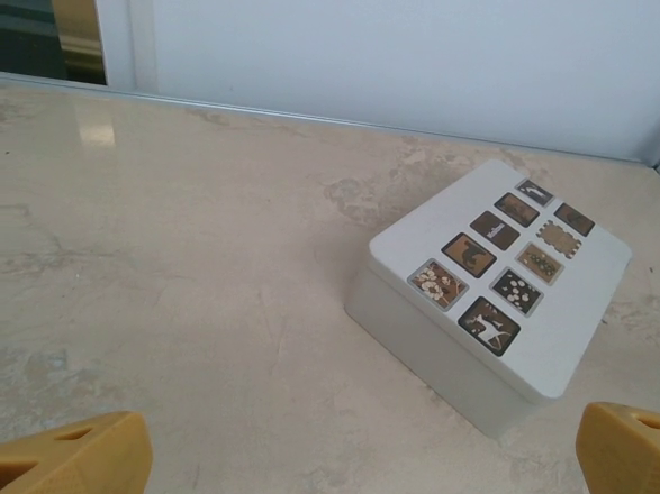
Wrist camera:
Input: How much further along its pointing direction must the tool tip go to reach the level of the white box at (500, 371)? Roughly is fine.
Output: 18 centimetres along the approach axis.
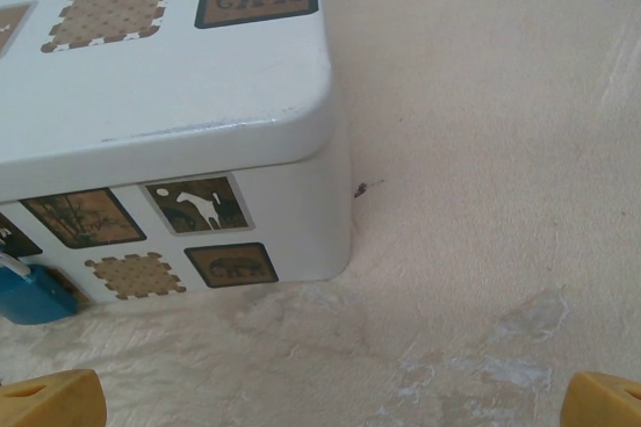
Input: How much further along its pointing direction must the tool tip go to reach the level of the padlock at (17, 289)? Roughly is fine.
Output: 6 centimetres along the approach axis.
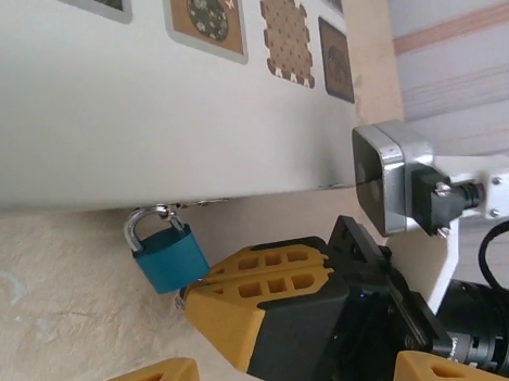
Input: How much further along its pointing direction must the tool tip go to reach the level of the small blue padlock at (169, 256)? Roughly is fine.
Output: 7 centimetres along the approach axis.
